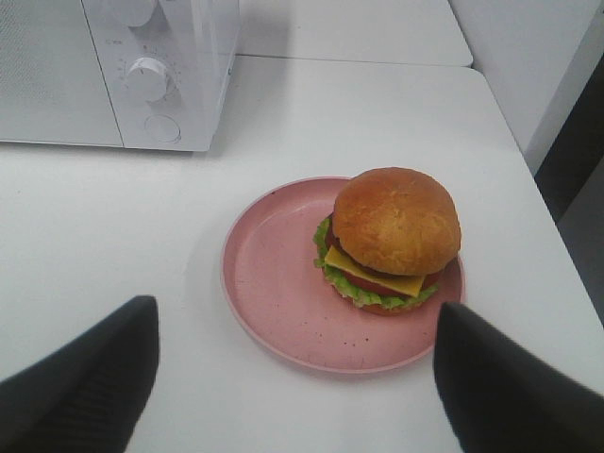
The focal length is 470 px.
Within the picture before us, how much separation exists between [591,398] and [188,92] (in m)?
0.429

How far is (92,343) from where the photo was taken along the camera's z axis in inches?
3.51

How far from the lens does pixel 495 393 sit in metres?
0.092

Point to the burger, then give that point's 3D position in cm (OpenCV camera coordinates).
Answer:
[395,241], at (6.7, 2.3, 33.8)

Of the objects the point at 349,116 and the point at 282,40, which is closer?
the point at 349,116

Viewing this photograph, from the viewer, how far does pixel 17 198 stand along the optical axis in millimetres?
458

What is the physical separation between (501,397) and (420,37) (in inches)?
28.00

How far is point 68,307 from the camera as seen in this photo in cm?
38.0

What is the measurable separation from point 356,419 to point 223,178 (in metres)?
0.269

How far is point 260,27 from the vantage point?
0.721 metres

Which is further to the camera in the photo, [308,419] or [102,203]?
[102,203]

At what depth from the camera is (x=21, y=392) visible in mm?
73

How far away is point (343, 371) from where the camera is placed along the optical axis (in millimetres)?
336

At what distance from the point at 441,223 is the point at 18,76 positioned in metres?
0.399

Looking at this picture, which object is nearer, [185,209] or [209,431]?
[209,431]

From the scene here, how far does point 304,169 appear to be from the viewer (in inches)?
19.98

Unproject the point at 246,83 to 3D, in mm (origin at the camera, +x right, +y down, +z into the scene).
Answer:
(-72, -164, 617)

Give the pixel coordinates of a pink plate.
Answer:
[275,284]

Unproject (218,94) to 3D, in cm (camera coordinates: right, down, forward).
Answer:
(-9.3, -12.8, 52.7)
